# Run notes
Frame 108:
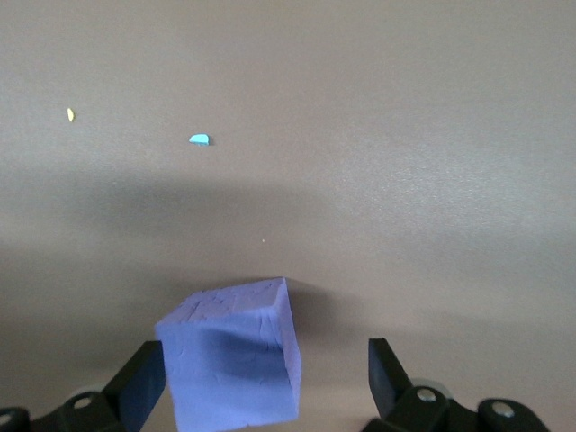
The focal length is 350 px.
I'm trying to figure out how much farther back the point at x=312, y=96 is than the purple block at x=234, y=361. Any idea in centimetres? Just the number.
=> 4.9
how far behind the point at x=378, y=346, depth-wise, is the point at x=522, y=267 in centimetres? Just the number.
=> 8.2
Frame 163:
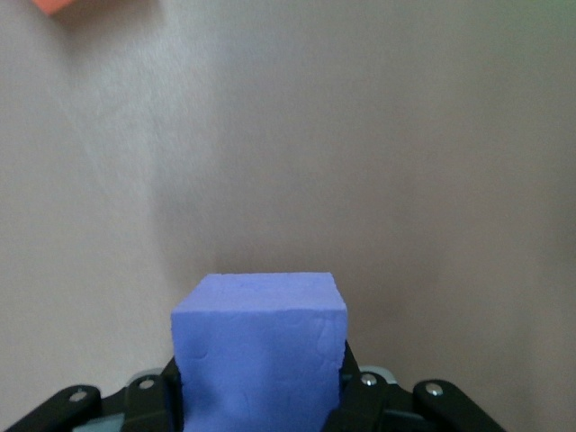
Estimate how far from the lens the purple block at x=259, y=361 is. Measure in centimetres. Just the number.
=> 12.3
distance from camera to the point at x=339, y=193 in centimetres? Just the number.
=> 20.4
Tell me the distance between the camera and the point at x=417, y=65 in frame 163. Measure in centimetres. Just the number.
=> 21.0
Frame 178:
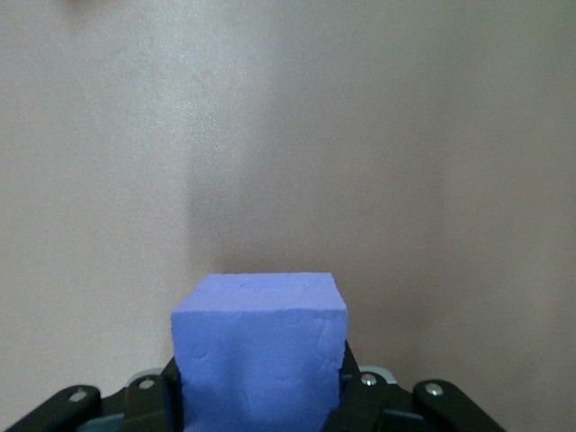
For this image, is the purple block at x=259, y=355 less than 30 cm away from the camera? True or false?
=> True
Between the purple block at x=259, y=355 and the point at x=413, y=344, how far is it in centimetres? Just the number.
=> 12.2
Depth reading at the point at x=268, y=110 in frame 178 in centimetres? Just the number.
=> 19.6
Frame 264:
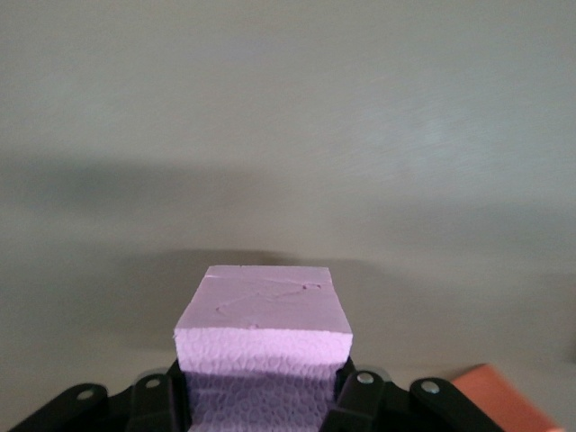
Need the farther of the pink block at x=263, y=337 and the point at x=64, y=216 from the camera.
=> point at x=64, y=216
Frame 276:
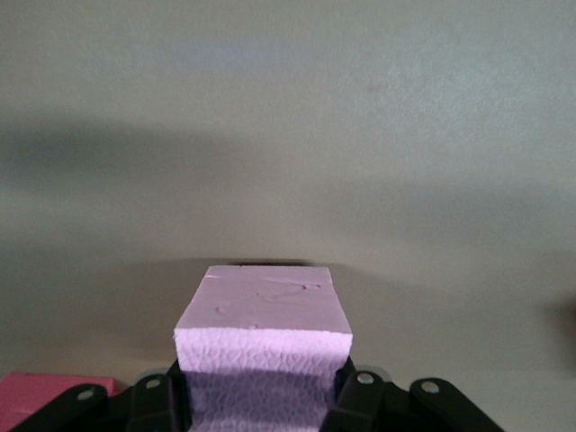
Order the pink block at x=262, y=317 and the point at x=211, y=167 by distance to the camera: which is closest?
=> pink block at x=262, y=317
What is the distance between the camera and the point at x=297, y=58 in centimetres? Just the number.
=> 16.7
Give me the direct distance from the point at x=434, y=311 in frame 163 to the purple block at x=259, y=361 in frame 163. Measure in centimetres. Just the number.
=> 13.7
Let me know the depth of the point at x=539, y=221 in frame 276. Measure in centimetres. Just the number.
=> 19.4
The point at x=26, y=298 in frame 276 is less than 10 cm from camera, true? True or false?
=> False
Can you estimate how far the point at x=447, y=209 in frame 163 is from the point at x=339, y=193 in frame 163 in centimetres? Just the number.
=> 7.0
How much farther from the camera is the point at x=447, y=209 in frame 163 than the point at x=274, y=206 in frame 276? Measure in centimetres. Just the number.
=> 3.0
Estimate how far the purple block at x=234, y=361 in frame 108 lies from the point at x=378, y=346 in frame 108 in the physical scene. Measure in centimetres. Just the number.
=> 7.2
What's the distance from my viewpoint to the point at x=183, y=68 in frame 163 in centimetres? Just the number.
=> 18.9
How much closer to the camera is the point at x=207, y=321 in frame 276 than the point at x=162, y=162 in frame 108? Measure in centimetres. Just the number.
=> 10.5
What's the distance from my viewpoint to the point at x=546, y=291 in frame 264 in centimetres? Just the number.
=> 23.6
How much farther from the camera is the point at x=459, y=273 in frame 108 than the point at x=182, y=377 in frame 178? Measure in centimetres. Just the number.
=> 10.1
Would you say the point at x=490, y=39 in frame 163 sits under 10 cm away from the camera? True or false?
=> False
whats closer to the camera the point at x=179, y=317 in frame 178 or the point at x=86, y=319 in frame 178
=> point at x=179, y=317 in frame 178
